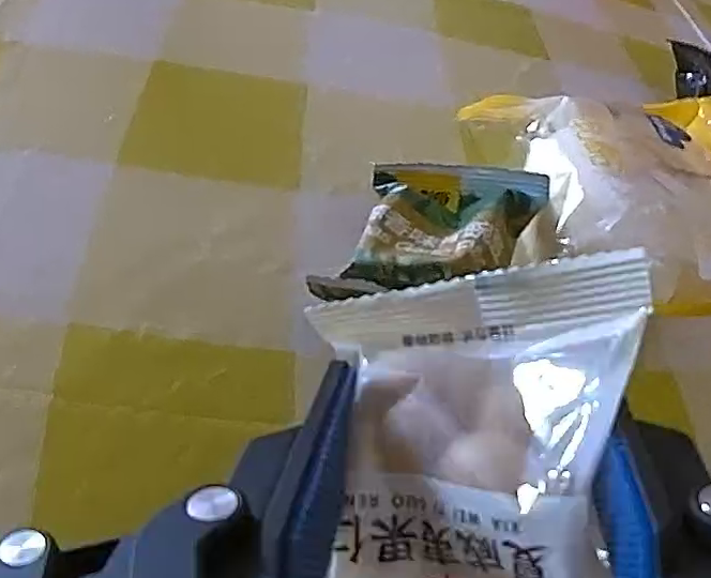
Operator: What distance separates the point at 614,386 from the camera?
Robot: roughly 9.8 centimetres
Operator: Please give distance of the point at 563,230 from the point at 94,153.
Robot: roughly 13.7 centimetres
Operator: Give me the depth of the point at 94,153.
Robot: roughly 18.5 centimetres
Operator: Less than 5 centimetres from the camera: is that where the point at 397,351 is? Return a boolean.
Robot: false
